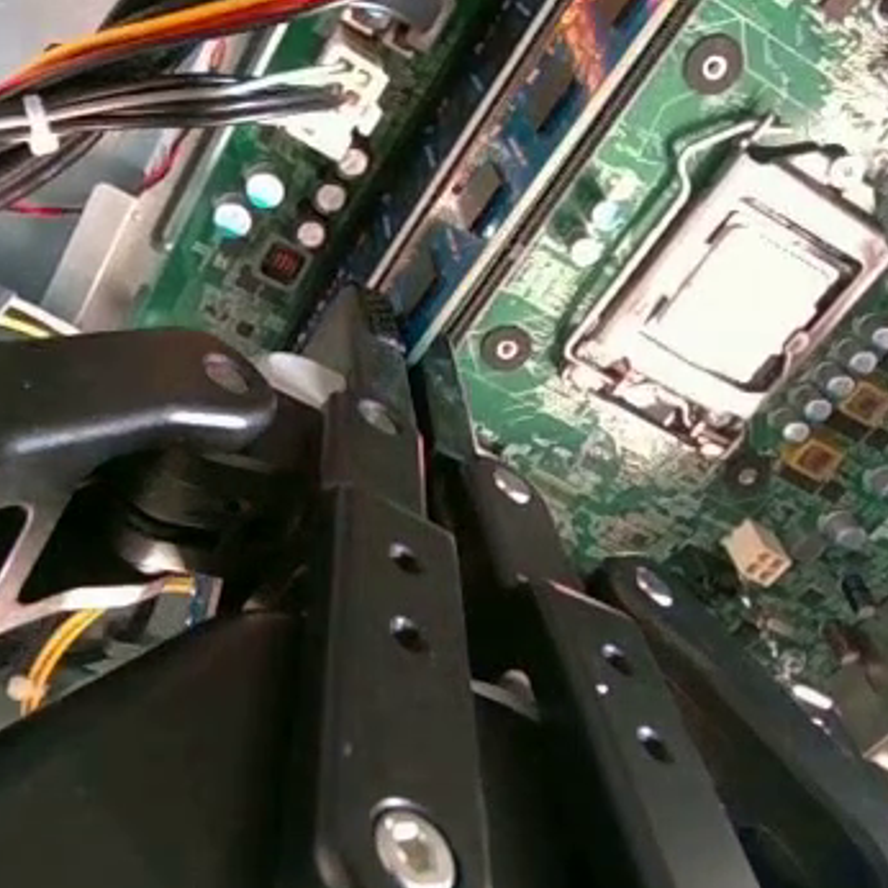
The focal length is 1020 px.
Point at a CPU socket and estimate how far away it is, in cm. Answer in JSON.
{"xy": [760, 260], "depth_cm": 22.3}
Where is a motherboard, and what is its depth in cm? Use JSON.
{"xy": [737, 170], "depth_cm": 21.2}
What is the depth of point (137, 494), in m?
0.111
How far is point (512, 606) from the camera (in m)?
0.105
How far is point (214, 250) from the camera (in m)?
0.230
